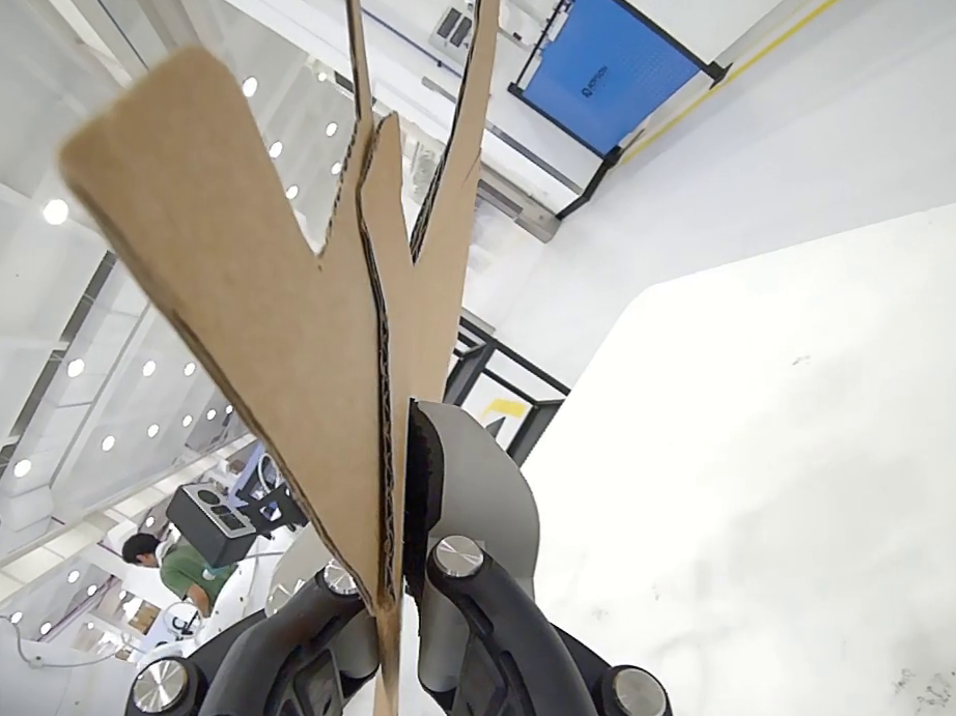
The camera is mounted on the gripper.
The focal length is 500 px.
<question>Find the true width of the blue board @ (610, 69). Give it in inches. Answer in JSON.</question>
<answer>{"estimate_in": 30.9}</answer>
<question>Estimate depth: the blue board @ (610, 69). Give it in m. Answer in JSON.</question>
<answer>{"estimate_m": 3.050}</answer>
